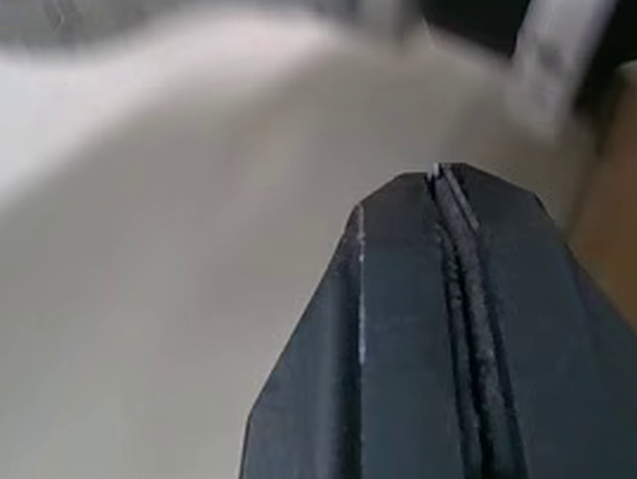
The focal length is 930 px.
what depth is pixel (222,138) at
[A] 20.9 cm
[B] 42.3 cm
A
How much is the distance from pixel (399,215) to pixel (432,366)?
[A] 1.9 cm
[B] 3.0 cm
A
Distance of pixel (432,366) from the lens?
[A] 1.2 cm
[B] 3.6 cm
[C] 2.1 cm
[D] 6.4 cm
D
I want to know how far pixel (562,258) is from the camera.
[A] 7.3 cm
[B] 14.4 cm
A
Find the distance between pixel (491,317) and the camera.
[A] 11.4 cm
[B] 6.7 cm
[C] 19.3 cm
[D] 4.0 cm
B
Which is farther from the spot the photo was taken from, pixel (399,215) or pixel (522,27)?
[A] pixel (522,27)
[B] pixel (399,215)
A
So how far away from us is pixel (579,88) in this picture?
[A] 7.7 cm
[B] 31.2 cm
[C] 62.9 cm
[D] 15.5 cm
D
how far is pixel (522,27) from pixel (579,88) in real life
1.5 cm
